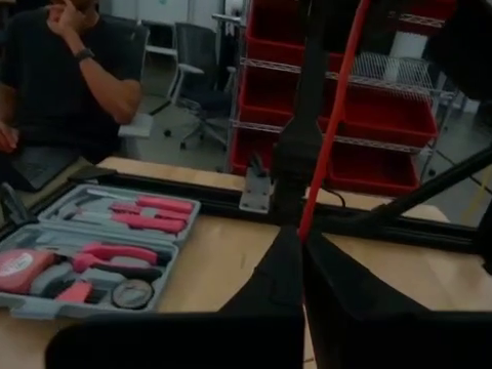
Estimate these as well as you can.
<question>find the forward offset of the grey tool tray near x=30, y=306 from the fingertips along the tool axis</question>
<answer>roughly 16.0cm</answer>
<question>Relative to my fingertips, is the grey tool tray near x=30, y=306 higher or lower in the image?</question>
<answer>lower</answer>
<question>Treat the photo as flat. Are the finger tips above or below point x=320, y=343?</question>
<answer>above</answer>
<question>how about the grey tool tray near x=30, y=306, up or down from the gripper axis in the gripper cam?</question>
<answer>down</answer>
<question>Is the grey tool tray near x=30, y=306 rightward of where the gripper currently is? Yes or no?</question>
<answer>no</answer>
